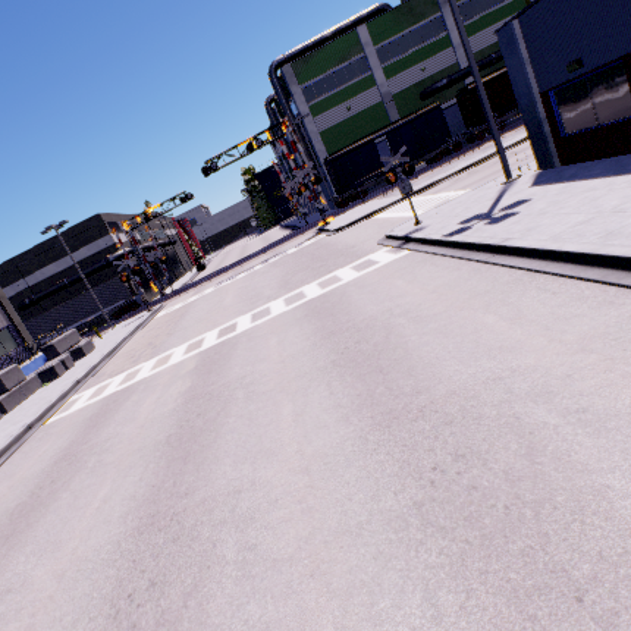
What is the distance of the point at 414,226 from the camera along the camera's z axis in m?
19.2

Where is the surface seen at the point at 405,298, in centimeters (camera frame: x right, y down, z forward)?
(206, -36, 1157)

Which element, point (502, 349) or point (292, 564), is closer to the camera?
point (292, 564)

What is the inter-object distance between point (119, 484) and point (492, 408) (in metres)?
6.42

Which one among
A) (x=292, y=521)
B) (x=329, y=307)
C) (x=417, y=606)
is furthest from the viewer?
(x=329, y=307)

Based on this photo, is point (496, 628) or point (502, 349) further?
point (502, 349)

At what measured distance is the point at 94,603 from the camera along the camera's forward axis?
510 cm

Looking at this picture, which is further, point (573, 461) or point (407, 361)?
point (407, 361)

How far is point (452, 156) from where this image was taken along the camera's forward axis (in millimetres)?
45708

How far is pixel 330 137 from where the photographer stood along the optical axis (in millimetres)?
50315

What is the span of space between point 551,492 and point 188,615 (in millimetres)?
3593

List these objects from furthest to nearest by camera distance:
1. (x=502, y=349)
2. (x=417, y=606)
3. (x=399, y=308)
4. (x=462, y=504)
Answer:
(x=399, y=308)
(x=502, y=349)
(x=462, y=504)
(x=417, y=606)

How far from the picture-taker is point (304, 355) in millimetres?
10690

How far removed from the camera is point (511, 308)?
27.6 feet

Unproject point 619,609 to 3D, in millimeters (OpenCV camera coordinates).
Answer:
(1908, 1881, 3150)

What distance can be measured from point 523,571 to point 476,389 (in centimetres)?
295

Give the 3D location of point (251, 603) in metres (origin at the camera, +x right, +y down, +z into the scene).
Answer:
(-0.61, 2.75, 4.25)

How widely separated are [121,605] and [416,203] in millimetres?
26808

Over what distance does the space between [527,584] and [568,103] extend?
16582 millimetres

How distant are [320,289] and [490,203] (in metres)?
6.23

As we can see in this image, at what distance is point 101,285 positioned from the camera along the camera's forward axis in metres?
45.3

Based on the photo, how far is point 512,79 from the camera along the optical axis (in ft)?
58.3

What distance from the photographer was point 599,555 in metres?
3.56
